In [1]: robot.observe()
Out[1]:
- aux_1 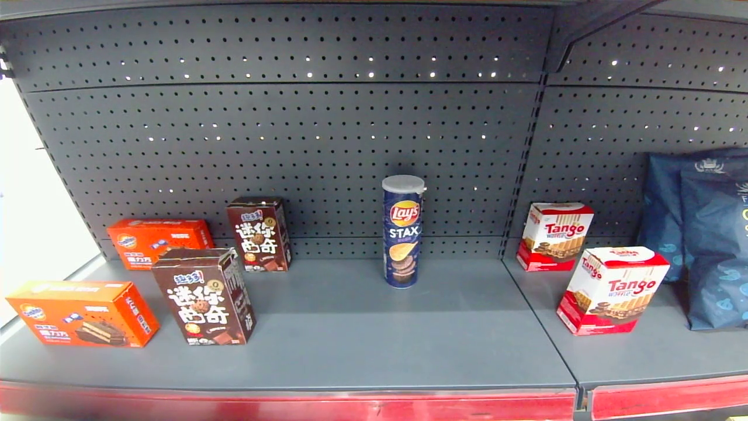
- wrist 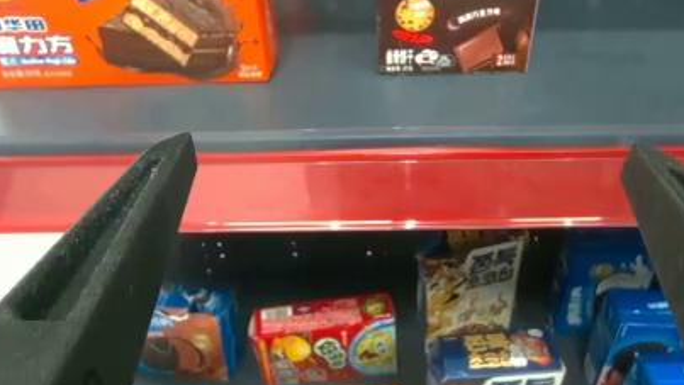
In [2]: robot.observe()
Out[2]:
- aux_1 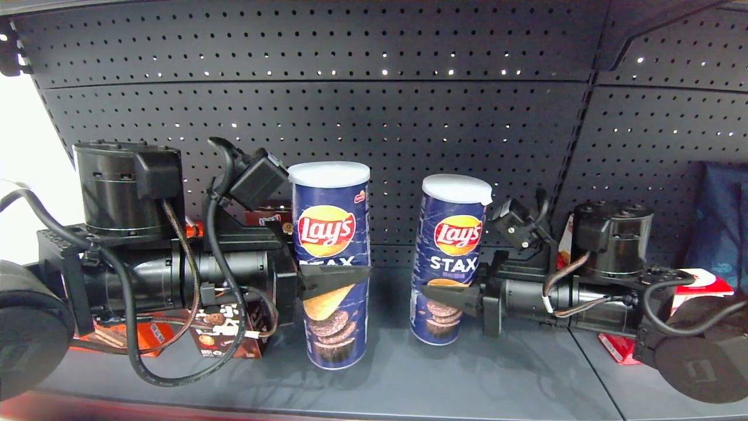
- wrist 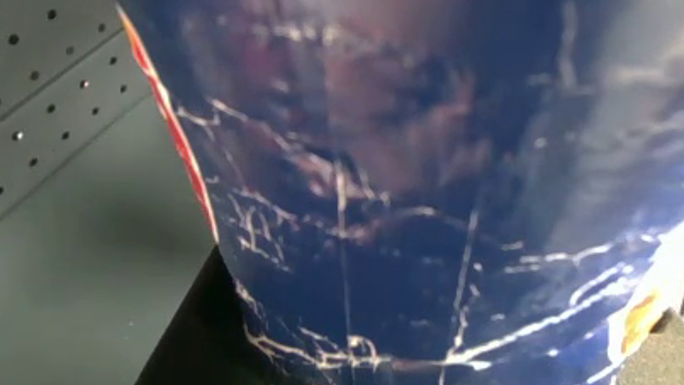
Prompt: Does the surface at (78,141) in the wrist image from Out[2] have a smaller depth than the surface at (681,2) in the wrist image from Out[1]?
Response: Yep.

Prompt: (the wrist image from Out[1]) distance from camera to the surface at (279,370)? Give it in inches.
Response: 23.1

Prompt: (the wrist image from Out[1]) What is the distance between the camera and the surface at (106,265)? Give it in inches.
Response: 3.5

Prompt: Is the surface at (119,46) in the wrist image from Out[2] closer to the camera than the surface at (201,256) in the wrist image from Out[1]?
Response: Yep.

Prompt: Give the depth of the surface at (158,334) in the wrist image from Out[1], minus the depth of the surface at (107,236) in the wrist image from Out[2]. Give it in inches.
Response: 10.4

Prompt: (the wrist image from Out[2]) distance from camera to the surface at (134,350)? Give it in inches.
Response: 11.2

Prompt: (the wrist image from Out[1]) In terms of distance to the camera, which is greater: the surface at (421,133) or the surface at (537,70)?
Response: surface at (537,70)

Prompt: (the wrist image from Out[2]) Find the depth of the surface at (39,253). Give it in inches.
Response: 12.5

